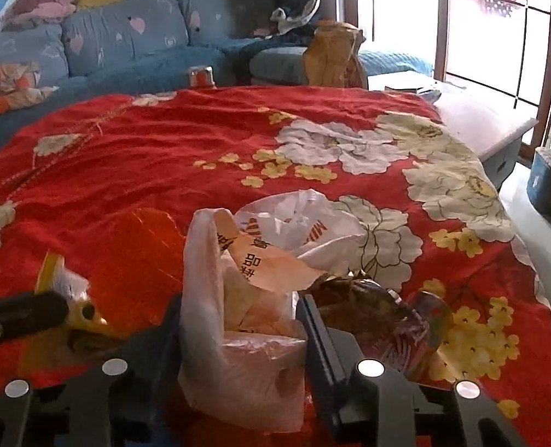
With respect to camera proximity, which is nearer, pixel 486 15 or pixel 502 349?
pixel 502 349

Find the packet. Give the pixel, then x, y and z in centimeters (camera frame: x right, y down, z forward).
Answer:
(65,285), at (-10.8, 3.3, 14.7)

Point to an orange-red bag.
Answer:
(147, 244)

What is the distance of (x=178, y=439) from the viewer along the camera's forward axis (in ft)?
0.404

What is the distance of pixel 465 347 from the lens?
179mm

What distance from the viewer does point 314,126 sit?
0.452 m

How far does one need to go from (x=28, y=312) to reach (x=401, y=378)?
14.7 centimetres

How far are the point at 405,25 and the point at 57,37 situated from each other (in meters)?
2.505

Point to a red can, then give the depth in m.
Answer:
(200, 76), 0.765 m

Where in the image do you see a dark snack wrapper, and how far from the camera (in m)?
(371, 315), 0.179 m

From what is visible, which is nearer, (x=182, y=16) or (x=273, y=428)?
(x=273, y=428)

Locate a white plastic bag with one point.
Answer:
(240, 353)

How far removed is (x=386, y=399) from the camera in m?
0.068

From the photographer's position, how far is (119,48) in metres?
1.991

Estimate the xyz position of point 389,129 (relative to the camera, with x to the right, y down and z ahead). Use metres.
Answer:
(0.163, -0.131, 0.443)

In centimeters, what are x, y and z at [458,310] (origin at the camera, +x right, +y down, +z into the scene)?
(12.7, 5.9, 20.1)

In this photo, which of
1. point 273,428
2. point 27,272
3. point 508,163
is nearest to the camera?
point 273,428

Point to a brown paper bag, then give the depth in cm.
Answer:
(333,53), 85.7 cm

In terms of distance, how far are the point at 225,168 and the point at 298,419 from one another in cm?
28.5

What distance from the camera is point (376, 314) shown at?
178 mm

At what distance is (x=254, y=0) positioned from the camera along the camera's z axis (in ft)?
8.107

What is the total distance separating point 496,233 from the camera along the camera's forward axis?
24.7 cm

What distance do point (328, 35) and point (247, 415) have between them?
0.959 metres
